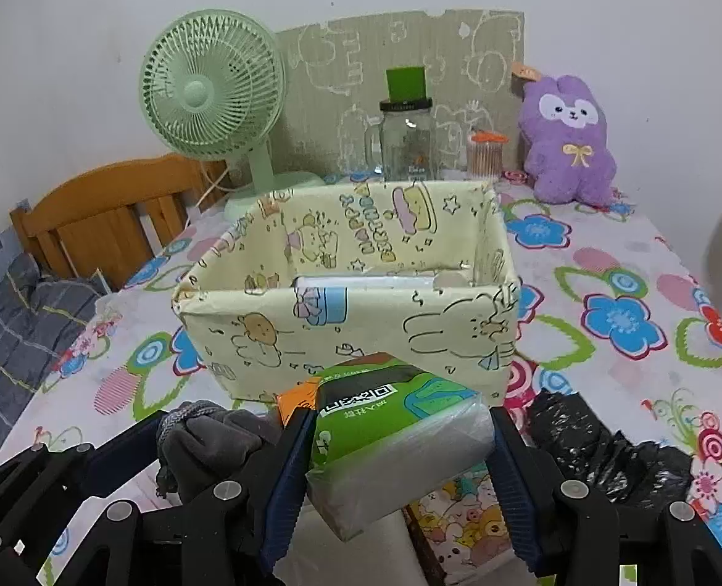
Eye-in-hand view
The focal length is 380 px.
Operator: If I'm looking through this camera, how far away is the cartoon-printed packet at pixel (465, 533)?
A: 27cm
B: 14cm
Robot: B
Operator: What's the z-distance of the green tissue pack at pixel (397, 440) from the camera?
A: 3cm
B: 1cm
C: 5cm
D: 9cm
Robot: D
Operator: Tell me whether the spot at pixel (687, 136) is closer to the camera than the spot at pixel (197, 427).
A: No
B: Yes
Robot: A
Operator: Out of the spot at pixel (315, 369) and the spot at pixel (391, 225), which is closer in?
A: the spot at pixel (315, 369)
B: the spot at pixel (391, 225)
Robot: A
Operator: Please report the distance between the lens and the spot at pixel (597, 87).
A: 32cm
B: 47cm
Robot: B
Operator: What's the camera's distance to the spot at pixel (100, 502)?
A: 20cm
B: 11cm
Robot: A
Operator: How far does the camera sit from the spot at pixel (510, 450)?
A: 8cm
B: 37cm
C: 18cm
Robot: A
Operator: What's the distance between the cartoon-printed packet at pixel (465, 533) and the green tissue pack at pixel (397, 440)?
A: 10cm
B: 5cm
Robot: A
